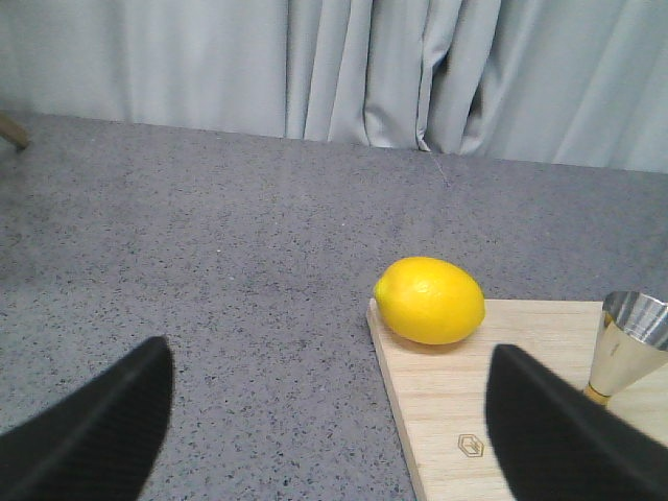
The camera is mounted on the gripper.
Question: To set a cup at the far right of the pair in the image, next to which object should it go, the lemon or the jigger?
Answer: the jigger

Question: If a divider were set up midway between the jigger and the lemon, which compartment would the jigger end up in, from the camera's view: right or left?
Answer: right

